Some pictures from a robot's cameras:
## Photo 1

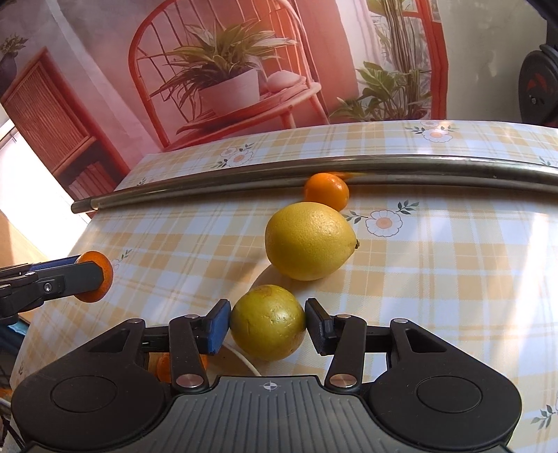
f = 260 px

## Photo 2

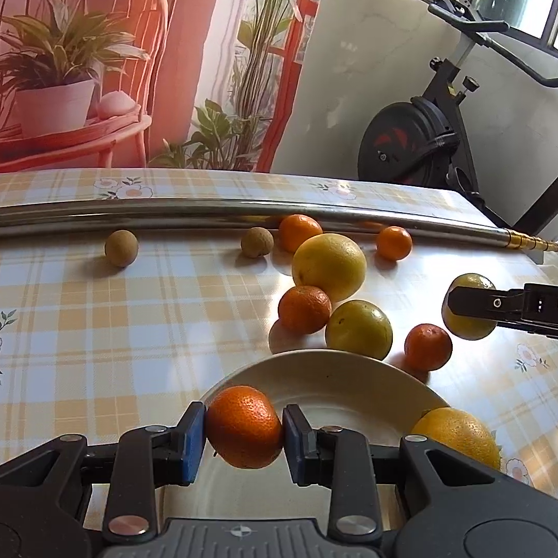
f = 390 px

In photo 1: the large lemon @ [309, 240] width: 5.6 centimetres
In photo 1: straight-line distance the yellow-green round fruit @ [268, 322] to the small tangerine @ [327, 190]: 13.2 centimetres
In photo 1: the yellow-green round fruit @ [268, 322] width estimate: 3.8 centimetres
